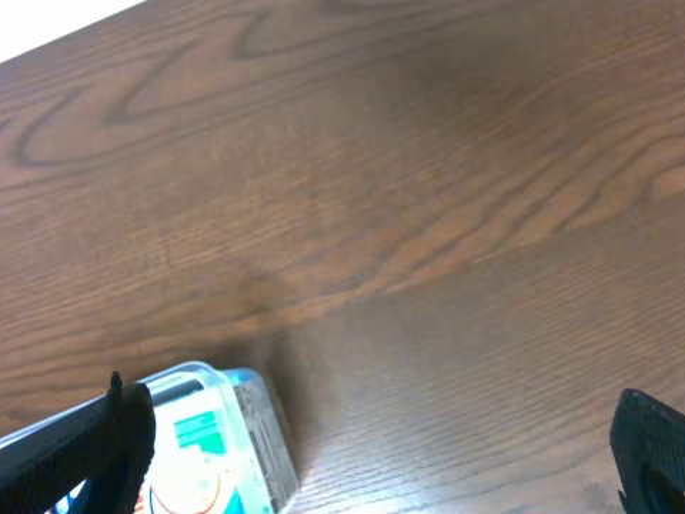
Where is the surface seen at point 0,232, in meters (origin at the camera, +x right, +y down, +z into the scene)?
(-0.319, -0.023, 0.460)

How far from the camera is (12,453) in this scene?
68mm

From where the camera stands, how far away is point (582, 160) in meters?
0.35

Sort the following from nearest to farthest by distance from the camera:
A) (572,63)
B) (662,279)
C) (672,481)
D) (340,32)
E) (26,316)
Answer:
(672,481) → (662,279) → (572,63) → (340,32) → (26,316)

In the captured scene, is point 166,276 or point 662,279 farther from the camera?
point 166,276

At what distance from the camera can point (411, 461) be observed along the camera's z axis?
0.35 metres

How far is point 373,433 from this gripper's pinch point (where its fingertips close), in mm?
283

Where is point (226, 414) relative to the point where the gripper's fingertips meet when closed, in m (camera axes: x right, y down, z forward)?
(-0.084, 0.070, 0.220)

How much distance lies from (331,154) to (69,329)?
10.96 inches

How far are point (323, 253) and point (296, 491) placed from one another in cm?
18.8

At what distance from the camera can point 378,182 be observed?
15.13 inches

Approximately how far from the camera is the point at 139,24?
1.506ft

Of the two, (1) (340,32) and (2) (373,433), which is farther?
(1) (340,32)

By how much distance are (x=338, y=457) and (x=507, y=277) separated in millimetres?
192

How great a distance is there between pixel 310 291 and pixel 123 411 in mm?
297

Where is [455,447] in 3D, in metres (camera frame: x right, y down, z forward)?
(0.086, 0.144, 0.343)

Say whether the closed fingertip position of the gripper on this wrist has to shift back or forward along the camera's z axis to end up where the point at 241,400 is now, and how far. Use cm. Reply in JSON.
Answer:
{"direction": "forward", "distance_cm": 22.6}

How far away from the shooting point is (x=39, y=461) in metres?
0.07

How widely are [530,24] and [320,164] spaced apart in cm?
21.2

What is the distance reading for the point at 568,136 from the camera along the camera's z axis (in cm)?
35.4

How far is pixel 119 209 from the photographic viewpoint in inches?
17.13

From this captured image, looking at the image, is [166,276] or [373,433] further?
[166,276]

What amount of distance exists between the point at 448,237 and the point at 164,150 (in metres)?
0.27

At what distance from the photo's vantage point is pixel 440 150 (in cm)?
37.6

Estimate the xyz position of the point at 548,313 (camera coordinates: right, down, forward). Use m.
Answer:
(0.157, 0.043, 0.340)

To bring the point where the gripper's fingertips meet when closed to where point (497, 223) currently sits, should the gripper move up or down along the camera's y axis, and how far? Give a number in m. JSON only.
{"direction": "up", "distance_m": 0.061}

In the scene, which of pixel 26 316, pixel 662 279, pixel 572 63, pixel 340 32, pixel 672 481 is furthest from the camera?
pixel 26 316
